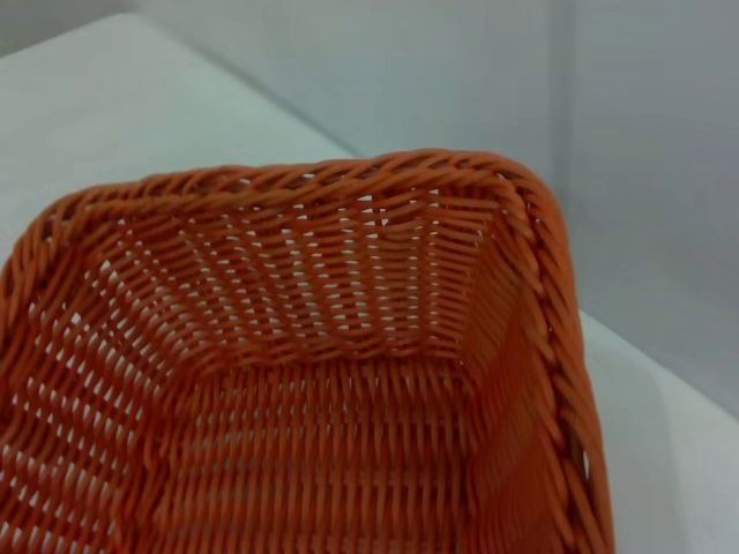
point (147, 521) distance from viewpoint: 32cm.
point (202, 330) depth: 36cm.
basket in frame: Yes.
